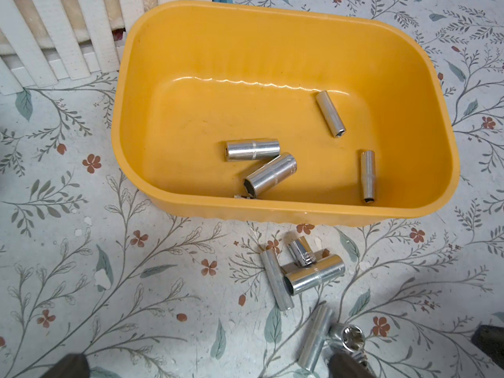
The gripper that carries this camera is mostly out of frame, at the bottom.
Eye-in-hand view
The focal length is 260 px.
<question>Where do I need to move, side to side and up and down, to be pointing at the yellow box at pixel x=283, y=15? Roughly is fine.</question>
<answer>56 mm to the right / 130 mm up</answer>
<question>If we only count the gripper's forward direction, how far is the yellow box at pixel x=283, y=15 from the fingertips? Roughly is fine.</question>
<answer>201 mm</answer>
